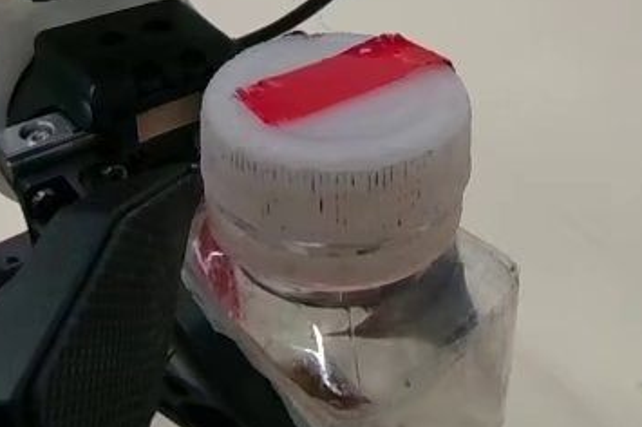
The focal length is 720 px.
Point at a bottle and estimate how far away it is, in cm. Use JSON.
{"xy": [333, 261], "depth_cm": 10.2}
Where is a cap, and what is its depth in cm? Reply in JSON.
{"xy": [340, 198], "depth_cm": 9.6}
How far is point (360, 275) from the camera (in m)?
0.10
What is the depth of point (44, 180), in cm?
14.2
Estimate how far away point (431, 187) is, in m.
0.10
